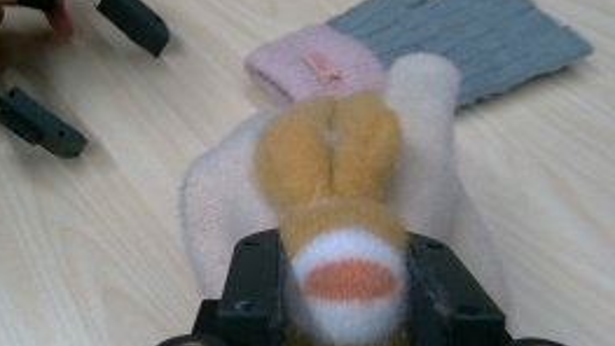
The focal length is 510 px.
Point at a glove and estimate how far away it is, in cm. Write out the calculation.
Pixel: (478, 24)
Edges: (248, 55), (574, 34)
Size in pixels = √((574 - 248)² + (55 - 34)²) = 327 px
Physical size ≈ 16.5 cm
Distance = focal length · physical size / size in pixels = 510 · 16.5 / 327 = 25.7 cm
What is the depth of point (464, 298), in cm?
7.3
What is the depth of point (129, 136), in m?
0.265
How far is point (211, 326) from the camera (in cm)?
8.2
